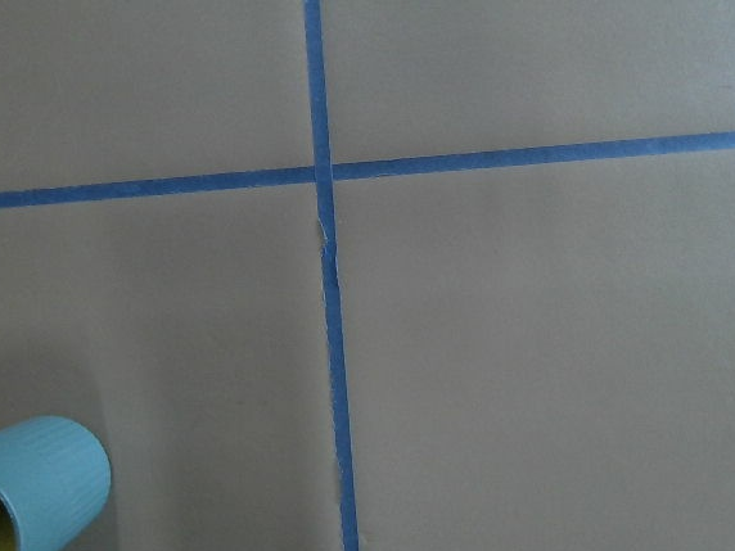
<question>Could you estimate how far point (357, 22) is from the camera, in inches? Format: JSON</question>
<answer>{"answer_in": 14.5}</answer>
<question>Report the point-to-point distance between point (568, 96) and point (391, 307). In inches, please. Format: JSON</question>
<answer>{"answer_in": 6.6}</answer>
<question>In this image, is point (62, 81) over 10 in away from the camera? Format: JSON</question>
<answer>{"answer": true}</answer>
